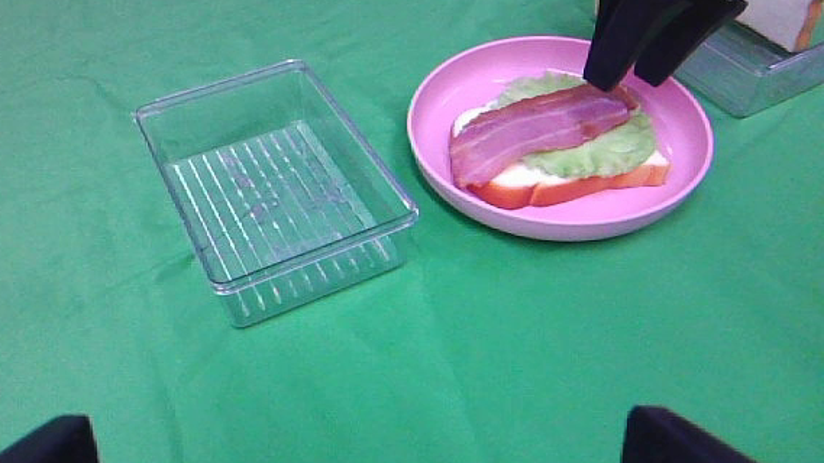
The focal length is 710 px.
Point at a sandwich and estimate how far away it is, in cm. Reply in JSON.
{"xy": [558, 139], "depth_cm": 49.8}
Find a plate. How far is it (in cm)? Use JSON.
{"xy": [474, 74], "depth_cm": 57.3}
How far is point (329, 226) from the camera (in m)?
0.494
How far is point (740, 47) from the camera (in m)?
0.608
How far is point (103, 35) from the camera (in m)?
0.664
